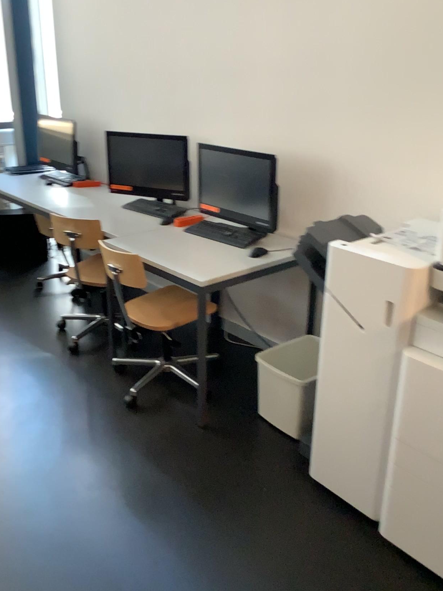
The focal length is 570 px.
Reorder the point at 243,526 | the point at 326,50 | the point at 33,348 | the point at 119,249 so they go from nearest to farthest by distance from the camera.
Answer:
the point at 243,526
the point at 326,50
the point at 119,249
the point at 33,348

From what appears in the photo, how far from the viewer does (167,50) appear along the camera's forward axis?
3.46 metres

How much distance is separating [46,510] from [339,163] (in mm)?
1951

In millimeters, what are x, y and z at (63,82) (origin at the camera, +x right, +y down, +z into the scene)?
(-1317, -1769, 4665)

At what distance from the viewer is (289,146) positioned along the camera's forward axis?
9.55 feet

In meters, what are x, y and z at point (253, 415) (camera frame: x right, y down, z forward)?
(0.16, 0.58, 2.77)

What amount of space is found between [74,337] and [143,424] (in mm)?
977

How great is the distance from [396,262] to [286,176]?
1.32 metres

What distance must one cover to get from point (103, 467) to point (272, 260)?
1164mm

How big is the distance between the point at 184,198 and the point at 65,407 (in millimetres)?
1493

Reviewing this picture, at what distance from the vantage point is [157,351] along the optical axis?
3202mm

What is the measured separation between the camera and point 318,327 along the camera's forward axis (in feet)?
9.56

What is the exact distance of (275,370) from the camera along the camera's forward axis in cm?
261

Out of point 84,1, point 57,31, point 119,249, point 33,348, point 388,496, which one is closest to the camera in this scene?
point 388,496

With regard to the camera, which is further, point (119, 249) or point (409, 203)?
point (119, 249)

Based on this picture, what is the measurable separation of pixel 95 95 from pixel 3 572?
335 centimetres

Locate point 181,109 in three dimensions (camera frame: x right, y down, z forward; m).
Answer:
(-0.25, -1.16, 3.50)

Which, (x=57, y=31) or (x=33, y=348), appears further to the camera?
(x=57, y=31)

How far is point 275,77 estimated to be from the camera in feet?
9.38

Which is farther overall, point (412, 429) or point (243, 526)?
point (243, 526)

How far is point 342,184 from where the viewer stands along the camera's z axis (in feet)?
8.88

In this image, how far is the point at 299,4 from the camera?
8.64 ft

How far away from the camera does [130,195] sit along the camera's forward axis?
382 cm
